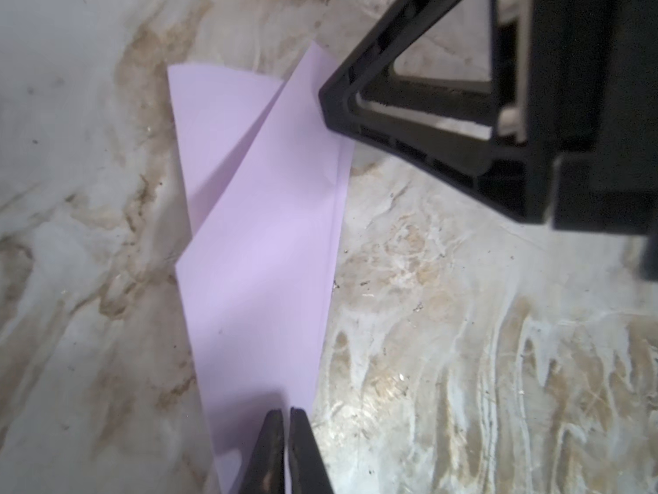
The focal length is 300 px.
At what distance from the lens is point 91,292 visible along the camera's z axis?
8.8 centimetres

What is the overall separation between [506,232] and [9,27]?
0.21m

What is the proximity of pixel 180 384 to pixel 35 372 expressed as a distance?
0.04m

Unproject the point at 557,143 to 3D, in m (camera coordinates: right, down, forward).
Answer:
(0.046, -0.020, 0.069)

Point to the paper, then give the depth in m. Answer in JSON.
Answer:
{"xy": [264, 257], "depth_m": 0.108}

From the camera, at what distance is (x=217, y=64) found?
11.6 cm

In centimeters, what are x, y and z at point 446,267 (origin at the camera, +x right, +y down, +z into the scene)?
(5.1, 0.9, 14.2)

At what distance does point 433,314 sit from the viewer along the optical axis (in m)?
0.14

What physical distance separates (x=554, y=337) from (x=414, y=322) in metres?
0.08

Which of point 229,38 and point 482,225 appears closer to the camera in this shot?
point 229,38

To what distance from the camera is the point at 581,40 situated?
0.06 metres

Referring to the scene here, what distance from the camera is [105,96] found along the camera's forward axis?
98 millimetres

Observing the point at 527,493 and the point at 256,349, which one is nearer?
the point at 256,349

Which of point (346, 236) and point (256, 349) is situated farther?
point (346, 236)

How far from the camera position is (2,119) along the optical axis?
0.09m

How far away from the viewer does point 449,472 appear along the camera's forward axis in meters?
0.13

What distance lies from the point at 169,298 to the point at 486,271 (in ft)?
0.46

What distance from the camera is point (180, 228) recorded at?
0.10 meters
